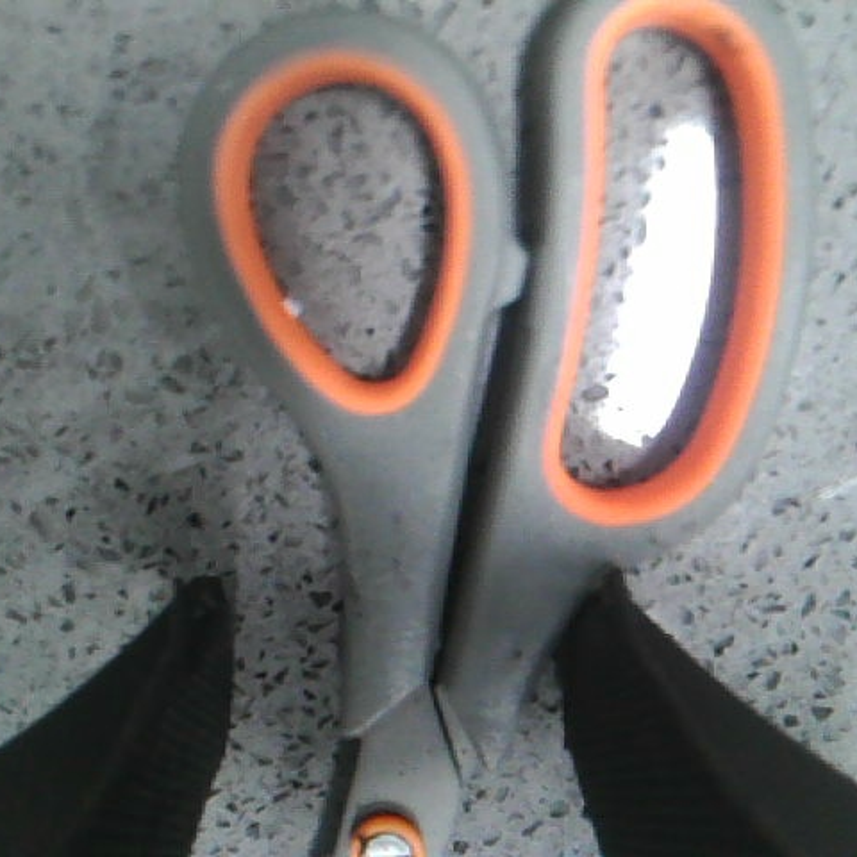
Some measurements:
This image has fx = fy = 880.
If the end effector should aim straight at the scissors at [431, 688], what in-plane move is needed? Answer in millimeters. 4mm to the right, 11mm down
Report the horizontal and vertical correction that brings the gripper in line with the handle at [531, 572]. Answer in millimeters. 17mm to the right, 7mm up
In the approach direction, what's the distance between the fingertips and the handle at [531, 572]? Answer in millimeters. 5mm
